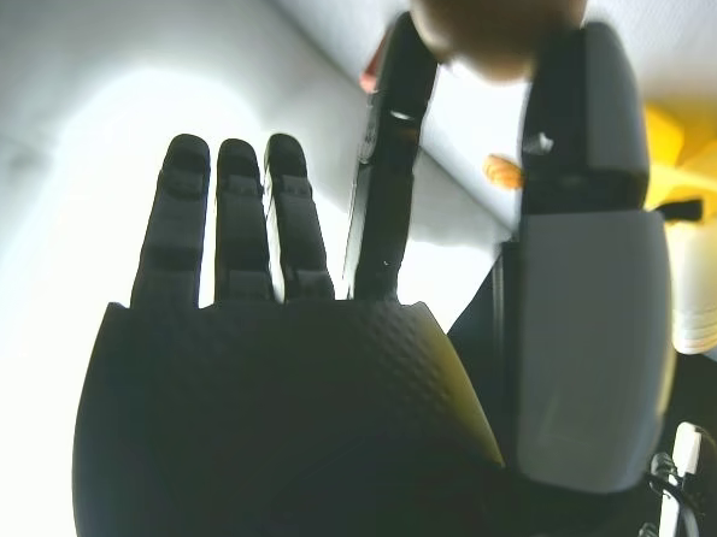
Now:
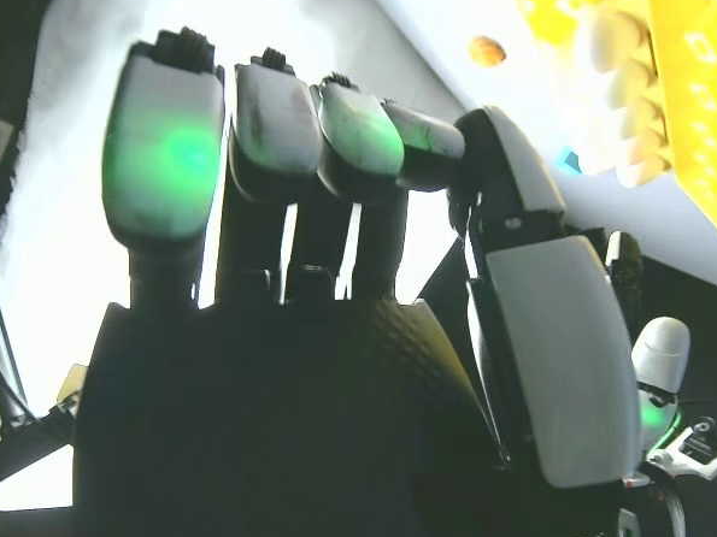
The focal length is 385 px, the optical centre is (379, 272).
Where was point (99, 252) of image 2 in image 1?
[7, 425]
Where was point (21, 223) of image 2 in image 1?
out of view
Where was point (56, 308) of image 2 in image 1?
out of view
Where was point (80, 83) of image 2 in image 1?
out of view
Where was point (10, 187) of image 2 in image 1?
out of view
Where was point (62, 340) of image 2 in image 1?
out of view
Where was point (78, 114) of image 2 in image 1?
out of view
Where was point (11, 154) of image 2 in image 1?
out of view
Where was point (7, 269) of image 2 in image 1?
out of view
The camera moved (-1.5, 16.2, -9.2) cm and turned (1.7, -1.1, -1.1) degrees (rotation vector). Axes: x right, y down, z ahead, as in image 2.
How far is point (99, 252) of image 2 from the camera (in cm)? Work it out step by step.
Same point in image 1: (7, 425)
Lens distortion: too large to triangulate
Depth by eye ≈ 41.6 cm
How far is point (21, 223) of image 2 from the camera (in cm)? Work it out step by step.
Same point in image 1: out of view, so can't triangulate
Depth by eye ≈ 36.9 cm
